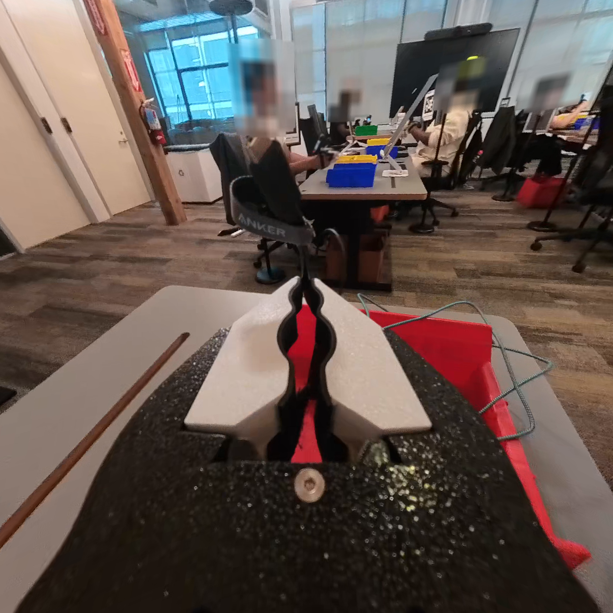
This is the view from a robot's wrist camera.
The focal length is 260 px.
depth of the red bin at (448,348)
Answer in a sentence.
Its depth is about 1ft.

Distance of the surface at (80,264) from the lens? Answer in a sentence.
The surface at (80,264) sits about 8ft away.

Please give distance of the red bin at (448,348) from the grey strap at (265,227). Tell me briefly.
Close to 1ft.

Give me the depth of the surface at (414,116). Tell me briefly.
11ft from the camera.

Looking from the camera, how much further away is the grey table at (99,381) than the grey strap at (265,227)? Tell me briefly.
Something like 1ft.

The surface at (160,1) vs the dark hub at (275,185), which is nearer the lens? Tell me briefly.
the dark hub at (275,185)

